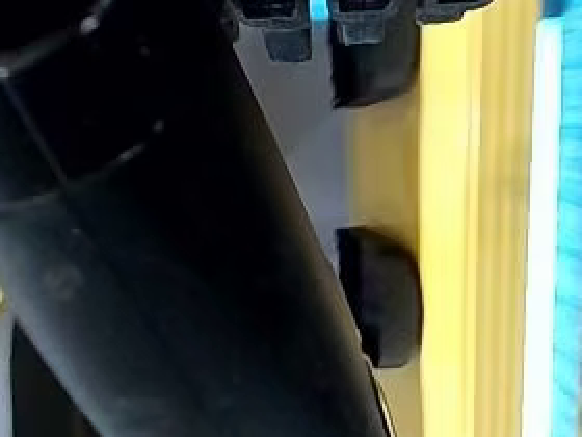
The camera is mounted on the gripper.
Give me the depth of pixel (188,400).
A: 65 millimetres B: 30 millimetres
A
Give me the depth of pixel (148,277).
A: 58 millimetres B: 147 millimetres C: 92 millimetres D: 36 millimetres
A
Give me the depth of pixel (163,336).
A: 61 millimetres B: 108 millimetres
A
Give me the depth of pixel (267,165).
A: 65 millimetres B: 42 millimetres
A
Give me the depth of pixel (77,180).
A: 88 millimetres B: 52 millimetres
B
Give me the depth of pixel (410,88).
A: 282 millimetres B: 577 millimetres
B
